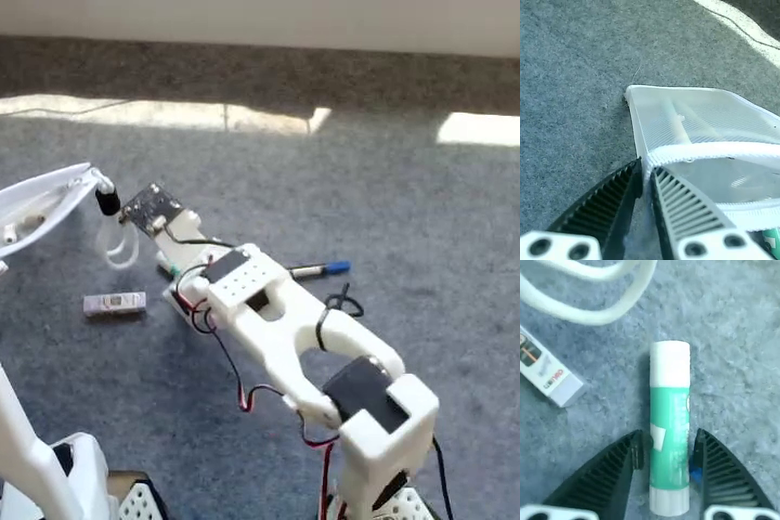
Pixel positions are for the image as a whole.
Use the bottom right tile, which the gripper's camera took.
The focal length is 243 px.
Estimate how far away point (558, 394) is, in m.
0.114
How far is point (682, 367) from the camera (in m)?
0.117
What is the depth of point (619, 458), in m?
0.103
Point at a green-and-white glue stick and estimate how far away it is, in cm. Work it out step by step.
Location: (669, 422)
Endpoints: (650, 428), (689, 428)
Size in pixels = 689 - 650 = 39 px
Real size ≈ 1.9 cm
Depth = focal length * real size / size in pixels = 243 * 1.9 / 39 = 11.8 cm
